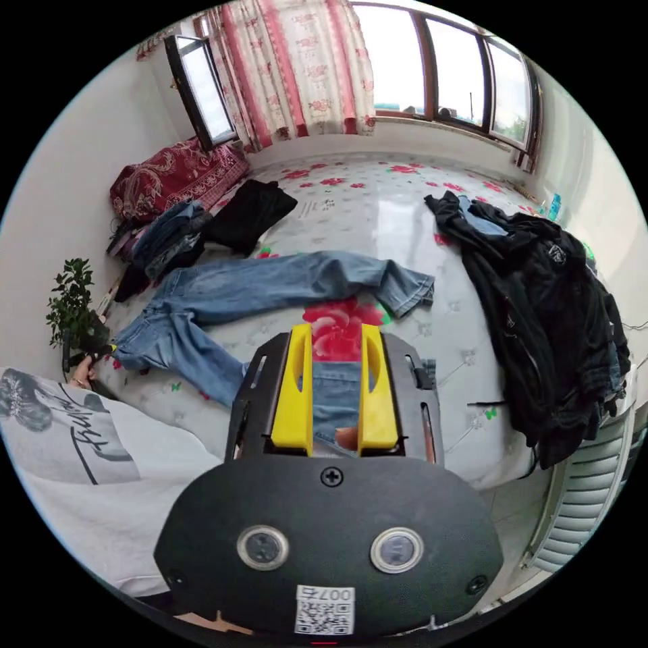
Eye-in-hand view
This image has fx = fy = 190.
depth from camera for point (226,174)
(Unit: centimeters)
Approximately 119.8 centimeters.
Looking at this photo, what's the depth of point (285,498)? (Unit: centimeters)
Approximately 3.9 centimeters.
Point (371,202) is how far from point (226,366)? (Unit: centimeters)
Approximately 92.0 centimeters.
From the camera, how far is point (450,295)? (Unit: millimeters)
Approximately 462 millimeters.
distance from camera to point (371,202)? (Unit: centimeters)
Approximately 77.9 centimeters.
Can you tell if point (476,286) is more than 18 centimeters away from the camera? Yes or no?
Yes.
